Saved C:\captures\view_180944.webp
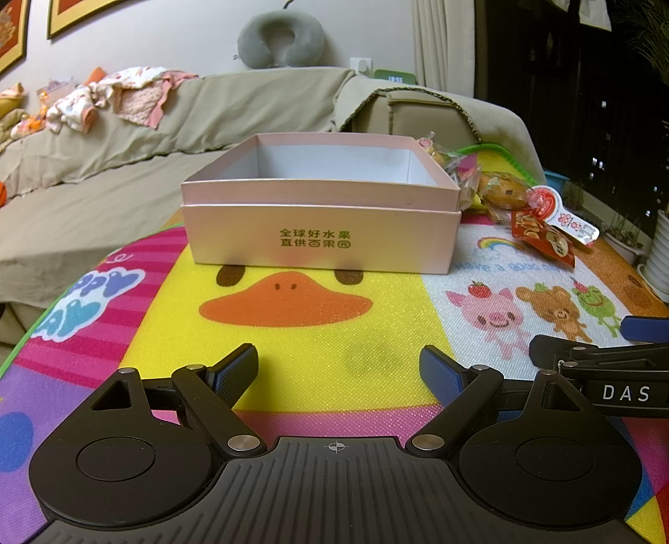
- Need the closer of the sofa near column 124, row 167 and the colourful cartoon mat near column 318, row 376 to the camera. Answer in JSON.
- {"estimate": "colourful cartoon mat"}
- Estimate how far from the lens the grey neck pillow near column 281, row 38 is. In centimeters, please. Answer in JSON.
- {"estimate_cm": 92.7}
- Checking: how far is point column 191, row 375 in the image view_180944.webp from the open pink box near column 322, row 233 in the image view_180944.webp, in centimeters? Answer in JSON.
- {"estimate_cm": 14.4}
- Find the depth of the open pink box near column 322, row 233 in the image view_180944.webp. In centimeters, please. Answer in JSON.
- {"estimate_cm": 21.5}
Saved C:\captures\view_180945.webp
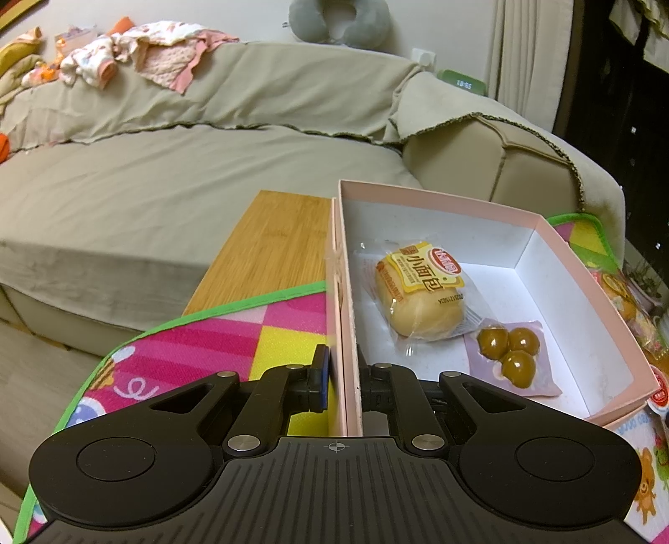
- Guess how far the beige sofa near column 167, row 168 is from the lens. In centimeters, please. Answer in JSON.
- {"estimate_cm": 54.9}
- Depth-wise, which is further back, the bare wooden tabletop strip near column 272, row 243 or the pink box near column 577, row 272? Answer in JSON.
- {"estimate": "bare wooden tabletop strip"}
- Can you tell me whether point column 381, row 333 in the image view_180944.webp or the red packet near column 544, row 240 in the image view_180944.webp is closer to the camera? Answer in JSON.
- {"estimate": "point column 381, row 333 in the image view_180944.webp"}
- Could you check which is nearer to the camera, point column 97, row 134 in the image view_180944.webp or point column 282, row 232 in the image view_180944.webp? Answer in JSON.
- {"estimate": "point column 282, row 232 in the image view_180944.webp"}
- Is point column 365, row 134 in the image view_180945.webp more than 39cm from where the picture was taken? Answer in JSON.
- {"estimate": true}
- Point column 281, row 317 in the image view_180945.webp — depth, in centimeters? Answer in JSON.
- {"estimate_cm": 20.7}
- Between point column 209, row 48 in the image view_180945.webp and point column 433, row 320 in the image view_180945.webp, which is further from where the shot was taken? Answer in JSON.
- {"estimate": "point column 209, row 48 in the image view_180945.webp"}
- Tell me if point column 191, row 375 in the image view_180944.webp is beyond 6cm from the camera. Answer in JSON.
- {"estimate": true}
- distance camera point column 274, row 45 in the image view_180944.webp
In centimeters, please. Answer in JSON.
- {"estimate_cm": 94.0}
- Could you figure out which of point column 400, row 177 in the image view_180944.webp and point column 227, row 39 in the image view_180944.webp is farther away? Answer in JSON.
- {"estimate": "point column 227, row 39 in the image view_180944.webp"}
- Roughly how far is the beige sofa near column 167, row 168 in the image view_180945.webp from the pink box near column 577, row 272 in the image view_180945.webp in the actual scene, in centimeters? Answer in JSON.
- {"estimate_cm": 67.8}
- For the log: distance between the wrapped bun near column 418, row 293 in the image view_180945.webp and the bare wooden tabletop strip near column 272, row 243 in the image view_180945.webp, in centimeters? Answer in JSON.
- {"estimate_cm": 15.2}
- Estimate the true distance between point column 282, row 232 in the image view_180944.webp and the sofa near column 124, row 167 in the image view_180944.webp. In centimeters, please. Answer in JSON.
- {"estimate_cm": 101.9}
